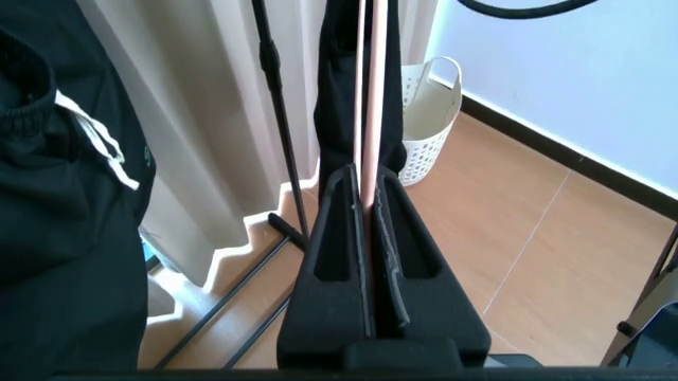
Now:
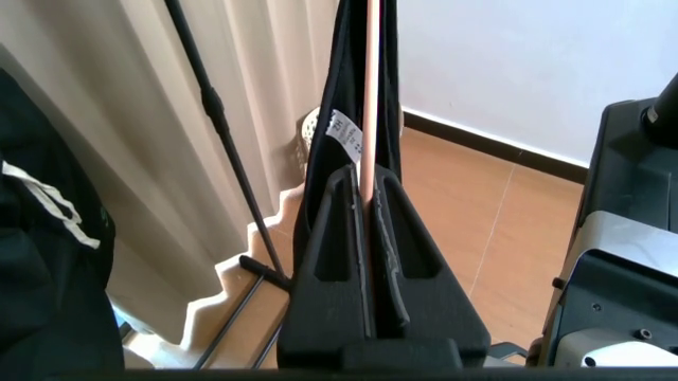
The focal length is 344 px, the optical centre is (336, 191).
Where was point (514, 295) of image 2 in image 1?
[540, 307]
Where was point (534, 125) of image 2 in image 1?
[605, 131]
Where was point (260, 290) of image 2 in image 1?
[283, 250]
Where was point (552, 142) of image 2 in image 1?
[621, 153]
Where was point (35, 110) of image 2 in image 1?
[93, 39]
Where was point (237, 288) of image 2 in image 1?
[263, 243]
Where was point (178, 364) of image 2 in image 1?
[197, 304]
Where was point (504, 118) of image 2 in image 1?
[572, 118]
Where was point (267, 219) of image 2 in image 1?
[302, 181]
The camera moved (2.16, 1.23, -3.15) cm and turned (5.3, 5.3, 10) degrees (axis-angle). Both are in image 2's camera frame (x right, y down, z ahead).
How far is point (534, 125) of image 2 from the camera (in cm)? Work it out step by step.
In image 1: (605, 131)
Lens distortion: small
Without the rotation = (605, 131) rotated by (-5.3, -5.3, -10) degrees = (543, 126)
Parallax in x = 543 - 534 = 9 px, too small to triangulate
Depth by eye ≈ 138.9 cm
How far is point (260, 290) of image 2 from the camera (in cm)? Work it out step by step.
In image 1: (283, 250)
Lens distortion: small
Without the rotation = (283, 250) rotated by (-5.3, -5.3, -10) degrees = (263, 296)
Parallax in y = 296 - 290 = 6 px, too small to triangulate
Depth by eye ≈ 123.3 cm
